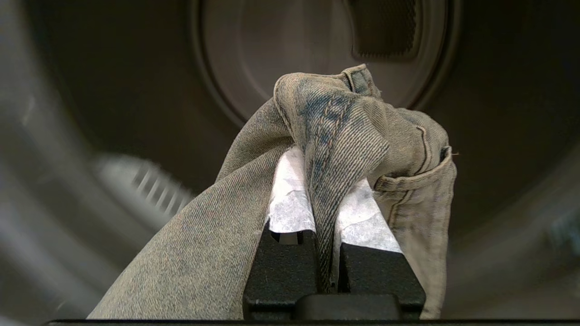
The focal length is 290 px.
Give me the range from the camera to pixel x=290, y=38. The distance from the camera to pixel x=290, y=38 is 758 millimeters.
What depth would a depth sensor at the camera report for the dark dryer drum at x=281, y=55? Along the camera's viewing axis, the dark dryer drum at x=281, y=55 is 774 millimeters out.
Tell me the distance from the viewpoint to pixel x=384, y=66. Pixel x=384, y=66 sits 738 millimeters from the camera.
